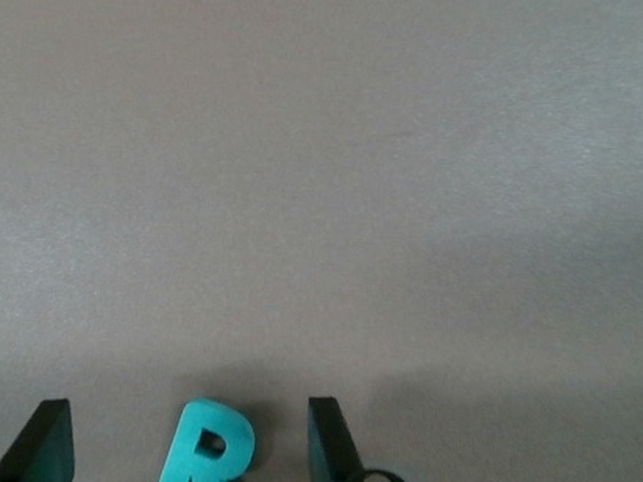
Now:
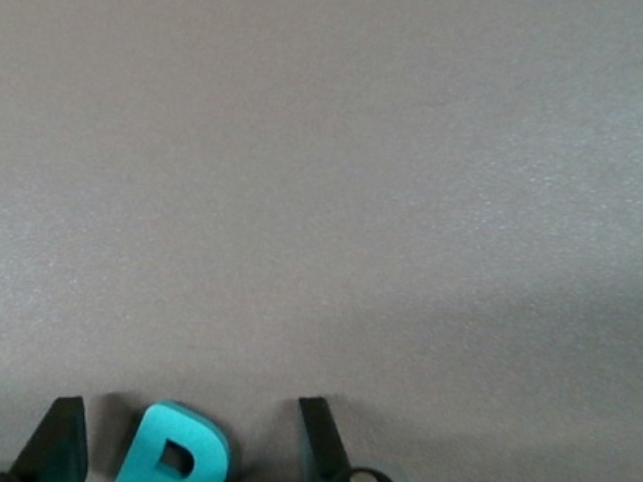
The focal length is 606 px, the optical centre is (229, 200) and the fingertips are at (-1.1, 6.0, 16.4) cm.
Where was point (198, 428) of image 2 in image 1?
[227, 417]
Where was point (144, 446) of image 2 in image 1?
[186, 432]
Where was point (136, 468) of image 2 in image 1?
[181, 450]
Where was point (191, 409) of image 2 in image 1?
[220, 401]
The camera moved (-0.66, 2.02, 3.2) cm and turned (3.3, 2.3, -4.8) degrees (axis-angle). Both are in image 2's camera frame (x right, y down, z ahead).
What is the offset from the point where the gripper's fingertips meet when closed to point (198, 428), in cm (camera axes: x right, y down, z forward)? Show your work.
Match in image 1: (227, 417)
Lens distortion: small
Without the rotation = (227, 417) rotated by (-3.3, -2.3, 4.8) degrees = (182, 456)
Shift in y = 456 - 428 = 28 px
Pixels from centre = 456 - 200 = 256 px
Depth = (focal length * move down - pixels from centre * move ahead) / shift = (606 * 2.02 - 256 * 3.2) / 28 = (1224.12 - 819.2) / 28 = 404.92 / 28 = 14.5 cm
Right of the camera = (x - centre x) * depth / focal length = (198 - 229) * 14.5 / 606 = -0.7 cm
Down from the camera = (y - centre y) * depth / focal length = (428 - 200) * 14.5 / 606 = 5.5 cm
From the fingertips = (right, down, depth) - fingertips = (-0.7, 5.5, 14.5) - (-1.1, 6.0, 16.4) = (0.4, -0.5, -1.9) cm
Is that point where the fingertips would close? yes
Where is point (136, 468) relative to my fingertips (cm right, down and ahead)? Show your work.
Match in image 1: (181, 450)
Lens distortion: small, but the shift is too small to rely on once the turn is undone
Estimated depth ~ 15.3 cm
Right of the camera = (x - centre x) * depth / focal length = (136 - 229) * 15.3 / 606 = -2.3 cm
Down from the camera = (y - centre y) * depth / focal length = (468 - 200) * 15.3 / 606 = 6.8 cm
From the fingertips = (right, down, depth) - fingertips = (-2.3, 6.8, 15.3) - (-1.1, 6.0, 16.4) = (-1.2, 0.8, -1.1) cm
Is that point where the fingertips would close? yes
